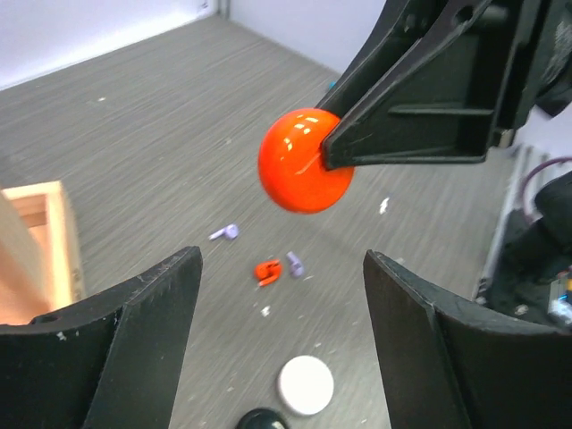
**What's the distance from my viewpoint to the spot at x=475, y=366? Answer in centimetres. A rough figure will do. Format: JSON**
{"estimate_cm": 6}

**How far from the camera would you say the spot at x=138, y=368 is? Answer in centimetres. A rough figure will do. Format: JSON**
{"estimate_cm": 9}

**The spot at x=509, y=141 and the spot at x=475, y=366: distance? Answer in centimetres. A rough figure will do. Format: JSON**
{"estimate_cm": 14}

